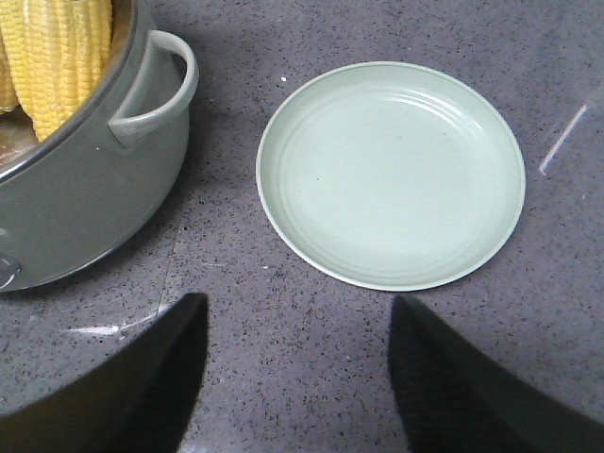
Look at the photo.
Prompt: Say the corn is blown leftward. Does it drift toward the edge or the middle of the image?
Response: The edge

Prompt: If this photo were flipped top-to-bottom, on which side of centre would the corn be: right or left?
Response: Left

